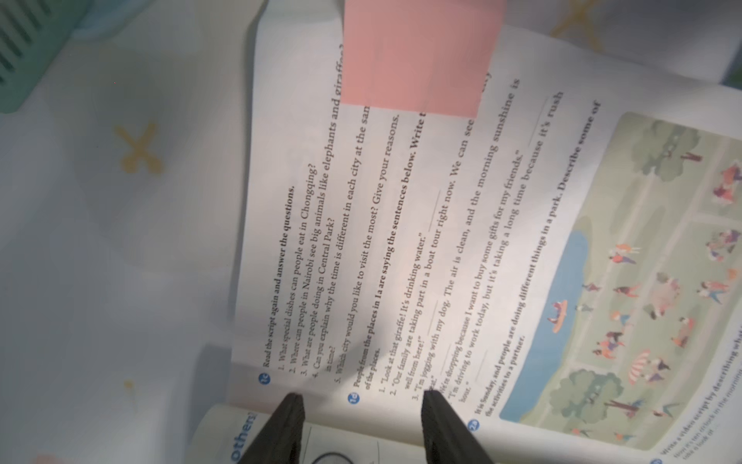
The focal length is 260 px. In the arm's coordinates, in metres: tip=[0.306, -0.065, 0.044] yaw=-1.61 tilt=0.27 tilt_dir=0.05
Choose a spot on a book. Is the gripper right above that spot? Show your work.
Book: at (506, 258)
Going straight down, the gripper lands at: (368, 336)
Gap right in the image: about 0.062 m
Gap up in the image: about 0.036 m
Image right, in the arm's axes = (cos(yaw), sin(yaw)) = (cos(-1.61), sin(-1.61)) = (-0.039, -0.999)
Image up, in the arm's axes = (-sin(yaw), cos(yaw)) = (0.999, -0.039)
Move = gap right * image right + gap up * image up = 0.062 * (-0.039, -0.999) + 0.036 * (0.999, -0.039) = (0.034, -0.063) m
New position = tip + move = (0.306, -0.065) + (0.034, -0.063) = (0.340, -0.128) m
Distance to move = sqrt(0.034^2 + (-0.063)^2) = 0.072 m
Lined up (within 0.02 m)? 0.072 >= 0.02, so no
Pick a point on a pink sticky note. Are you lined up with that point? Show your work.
Pink sticky note: at (418, 47)
Going straight down, the gripper lands at: (368, 336)
Gap right in the image: about 0.021 m
Gap up in the image: about 0.115 m
Image right, in the arm's axes = (cos(yaw), sin(yaw)) = (cos(-1.61), sin(-1.61)) = (-0.039, -0.999)
Image up, in the arm's axes = (-sin(yaw), cos(yaw)) = (0.999, -0.039)
Move = gap right * image right + gap up * image up = 0.021 * (-0.039, -0.999) + 0.115 * (0.999, -0.039) = (0.114, -0.025) m
New position = tip + move = (0.306, -0.065) + (0.114, -0.025) = (0.420, -0.090) m
Distance to move = sqrt(0.114^2 + (-0.025)^2) = 0.117 m
Lined up (within 0.02 m)? 0.117 >= 0.02, so no
